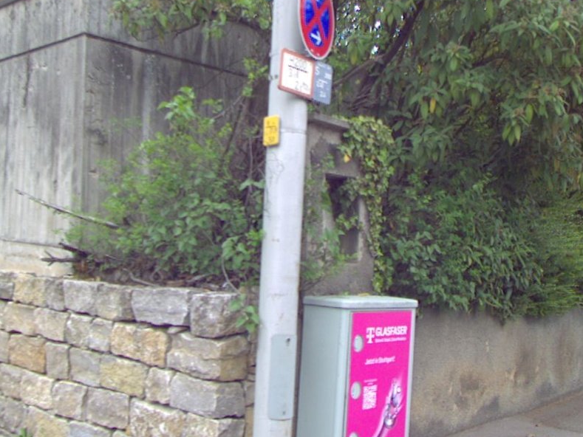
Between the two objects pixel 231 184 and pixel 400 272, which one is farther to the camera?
pixel 400 272

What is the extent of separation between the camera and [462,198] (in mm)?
5551

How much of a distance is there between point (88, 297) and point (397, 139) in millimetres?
2391

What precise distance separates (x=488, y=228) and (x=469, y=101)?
100 cm

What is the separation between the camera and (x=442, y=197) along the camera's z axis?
5.27m

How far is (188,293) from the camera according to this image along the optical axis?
13.8 ft

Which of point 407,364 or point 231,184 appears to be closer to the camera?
point 231,184

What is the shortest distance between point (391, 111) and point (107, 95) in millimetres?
2227

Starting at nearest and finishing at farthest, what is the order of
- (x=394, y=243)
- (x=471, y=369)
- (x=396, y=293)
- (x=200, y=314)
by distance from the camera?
1. (x=200, y=314)
2. (x=396, y=293)
3. (x=394, y=243)
4. (x=471, y=369)

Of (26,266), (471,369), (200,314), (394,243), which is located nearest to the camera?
(200,314)

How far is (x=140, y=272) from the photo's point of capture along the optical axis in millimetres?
4796

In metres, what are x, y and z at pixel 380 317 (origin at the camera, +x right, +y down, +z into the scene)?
(0.51, 0.56, 4.32)

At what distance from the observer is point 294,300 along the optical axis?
3.83 m

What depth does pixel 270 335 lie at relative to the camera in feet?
12.5

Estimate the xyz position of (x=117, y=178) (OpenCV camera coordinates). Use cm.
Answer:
(-124, -28, 516)

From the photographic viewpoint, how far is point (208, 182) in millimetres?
4478

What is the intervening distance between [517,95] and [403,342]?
1.75 metres

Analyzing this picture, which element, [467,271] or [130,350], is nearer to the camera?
[130,350]

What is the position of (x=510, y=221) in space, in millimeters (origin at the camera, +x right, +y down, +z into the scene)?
(1710, 35, 5997)

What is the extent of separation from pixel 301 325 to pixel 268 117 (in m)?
1.21

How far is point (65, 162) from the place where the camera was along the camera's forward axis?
571 cm

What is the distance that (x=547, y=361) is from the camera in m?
7.00

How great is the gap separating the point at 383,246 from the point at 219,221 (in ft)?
3.84
